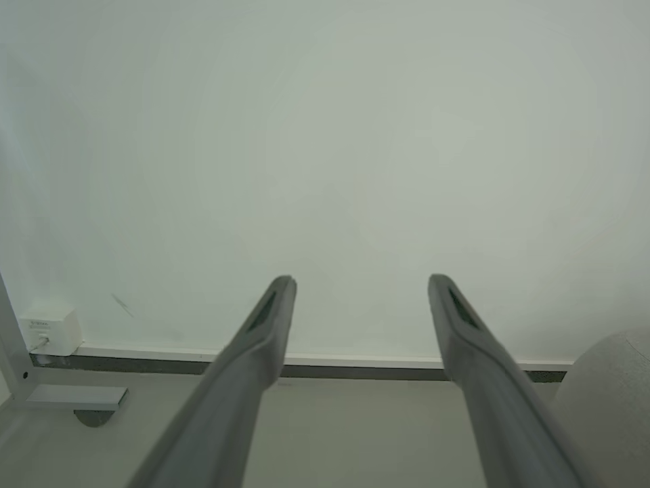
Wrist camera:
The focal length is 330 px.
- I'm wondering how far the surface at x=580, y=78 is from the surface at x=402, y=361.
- 68.1 centimeters
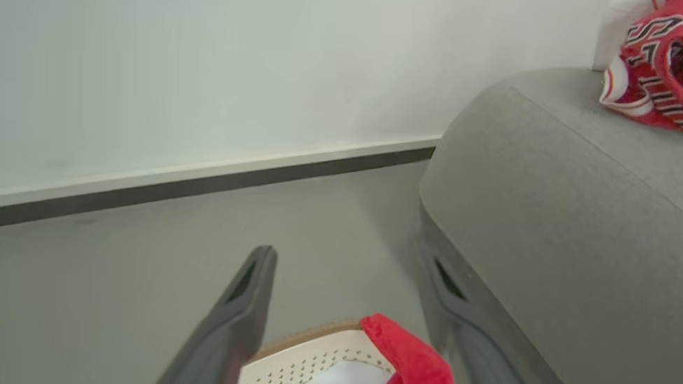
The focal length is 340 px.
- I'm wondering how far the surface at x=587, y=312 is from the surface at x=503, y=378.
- 37.9 centimeters
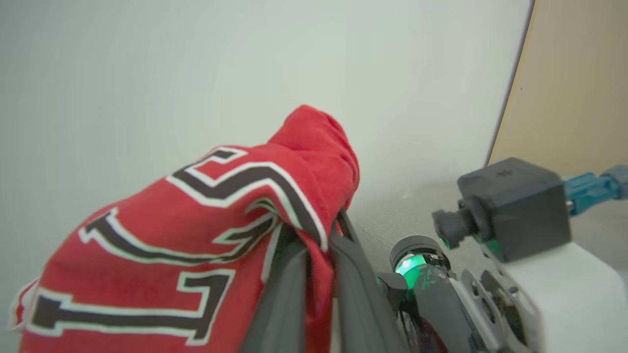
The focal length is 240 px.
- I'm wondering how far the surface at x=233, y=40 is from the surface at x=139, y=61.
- 19.9 centimeters
